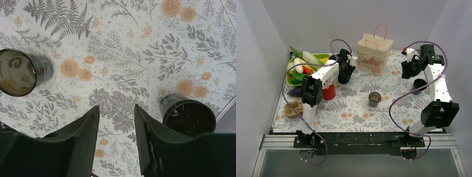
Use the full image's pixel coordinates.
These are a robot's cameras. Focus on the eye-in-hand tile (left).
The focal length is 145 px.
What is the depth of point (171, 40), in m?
0.320
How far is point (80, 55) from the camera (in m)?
0.340
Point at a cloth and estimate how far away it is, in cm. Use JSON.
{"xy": [117, 108], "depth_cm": 36.7}
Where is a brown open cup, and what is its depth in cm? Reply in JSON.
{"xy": [18, 72], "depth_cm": 32.7}
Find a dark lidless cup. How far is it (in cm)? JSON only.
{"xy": [189, 118], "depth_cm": 32.2}
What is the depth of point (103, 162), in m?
0.410
